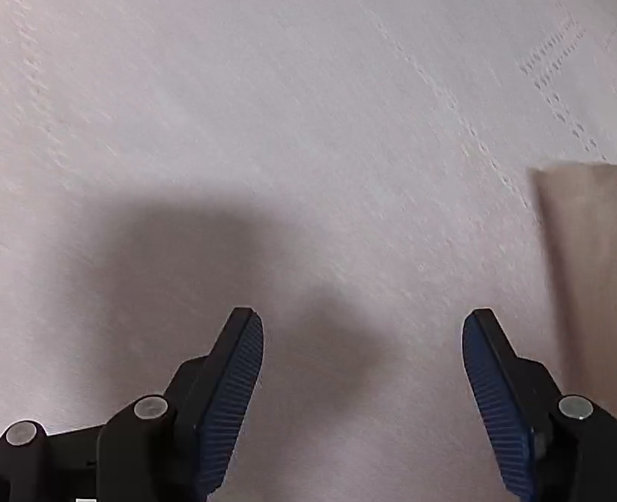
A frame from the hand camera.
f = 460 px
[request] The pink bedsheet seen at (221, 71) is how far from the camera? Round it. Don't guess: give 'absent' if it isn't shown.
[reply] The camera is 30 centimeters from the pink bedsheet seen at (221, 71).
